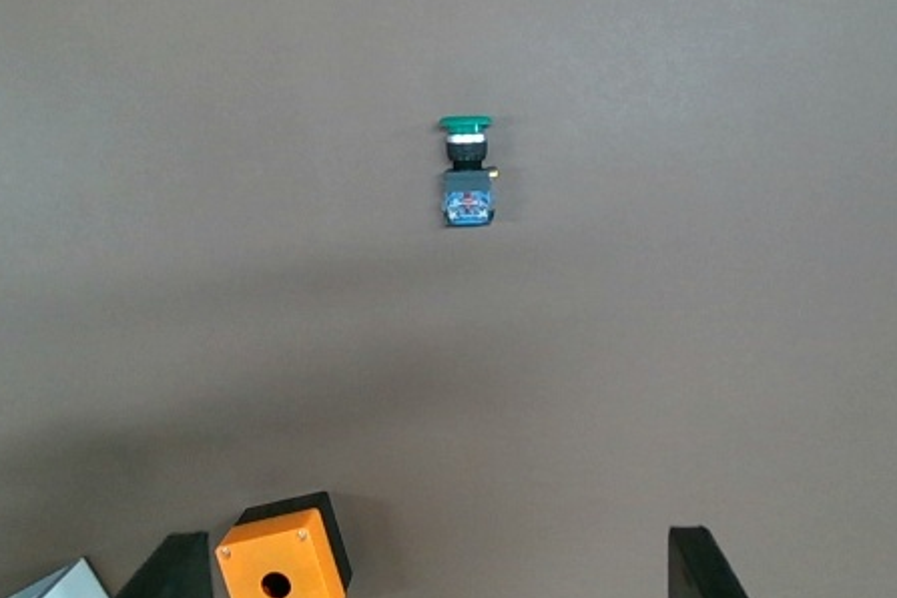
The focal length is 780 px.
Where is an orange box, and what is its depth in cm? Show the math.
Location: (283, 566)
Endpoints: (225, 585), (344, 551)
Size in the image = √((344 - 225)² + (585 - 551)²) = 124 px
True size ≈ 9.1 cm
Distance from the camera = focal length × true size / size in the image = 780 × 9.1 / 124 = 57.2 cm
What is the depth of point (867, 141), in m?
0.564
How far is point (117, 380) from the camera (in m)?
0.614
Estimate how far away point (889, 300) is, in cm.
58.2
